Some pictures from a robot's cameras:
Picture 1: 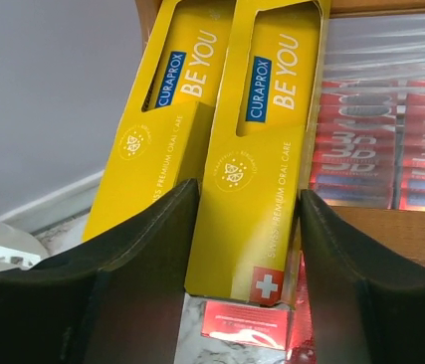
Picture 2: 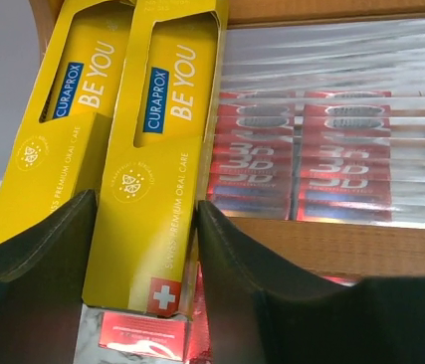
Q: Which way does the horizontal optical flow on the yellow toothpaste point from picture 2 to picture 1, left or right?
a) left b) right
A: b
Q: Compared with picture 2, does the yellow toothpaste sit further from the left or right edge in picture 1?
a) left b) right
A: a
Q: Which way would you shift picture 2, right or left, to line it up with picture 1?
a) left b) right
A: b
